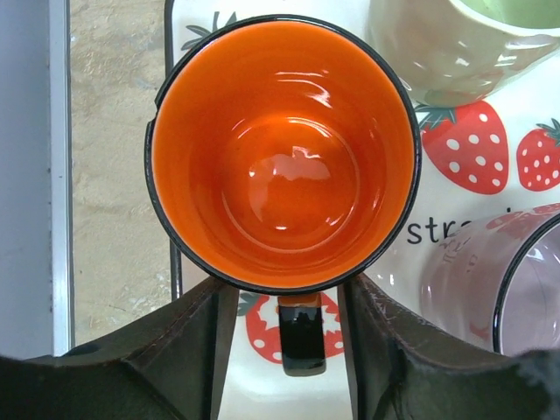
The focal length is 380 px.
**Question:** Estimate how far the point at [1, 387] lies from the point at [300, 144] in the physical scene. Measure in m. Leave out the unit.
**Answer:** 0.112

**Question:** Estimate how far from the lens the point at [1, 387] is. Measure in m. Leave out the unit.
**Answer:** 0.041

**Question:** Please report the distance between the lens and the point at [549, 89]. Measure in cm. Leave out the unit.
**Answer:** 19.7

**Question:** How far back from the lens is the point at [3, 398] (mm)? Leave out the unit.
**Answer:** 42

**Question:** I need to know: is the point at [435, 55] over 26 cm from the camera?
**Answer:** no

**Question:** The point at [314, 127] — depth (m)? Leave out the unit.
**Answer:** 0.136

